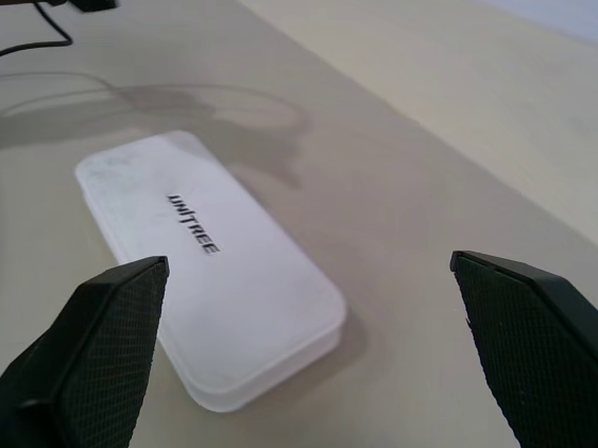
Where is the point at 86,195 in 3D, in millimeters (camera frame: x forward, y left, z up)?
(268, 139, 18)

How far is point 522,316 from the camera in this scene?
0.075m

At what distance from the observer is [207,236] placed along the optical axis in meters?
0.243

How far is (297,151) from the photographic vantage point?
33.1cm

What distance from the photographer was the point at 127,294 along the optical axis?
7.5 cm

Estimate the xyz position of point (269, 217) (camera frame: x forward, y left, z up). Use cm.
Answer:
(25.6, 1.8, 0.4)

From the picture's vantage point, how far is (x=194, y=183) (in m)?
0.276

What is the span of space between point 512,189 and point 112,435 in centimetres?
32.0

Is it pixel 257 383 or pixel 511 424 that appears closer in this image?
pixel 511 424

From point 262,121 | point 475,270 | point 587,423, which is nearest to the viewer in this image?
point 587,423

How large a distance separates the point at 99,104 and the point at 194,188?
17.2 centimetres

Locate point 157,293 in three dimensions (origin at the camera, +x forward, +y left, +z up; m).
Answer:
(0.093, 0.032, -0.016)

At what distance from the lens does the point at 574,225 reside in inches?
11.48

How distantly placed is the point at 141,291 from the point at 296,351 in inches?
4.81

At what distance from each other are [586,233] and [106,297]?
313mm

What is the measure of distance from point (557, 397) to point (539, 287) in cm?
1.8

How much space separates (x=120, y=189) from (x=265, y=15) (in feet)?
1.328

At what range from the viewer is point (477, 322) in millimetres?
92

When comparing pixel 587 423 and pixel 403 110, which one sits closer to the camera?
pixel 587 423

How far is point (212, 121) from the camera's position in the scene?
1.175 feet

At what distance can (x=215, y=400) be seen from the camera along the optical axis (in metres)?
0.173

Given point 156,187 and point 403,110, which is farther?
point 403,110

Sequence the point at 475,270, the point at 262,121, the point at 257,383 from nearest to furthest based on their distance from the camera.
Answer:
the point at 475,270, the point at 257,383, the point at 262,121
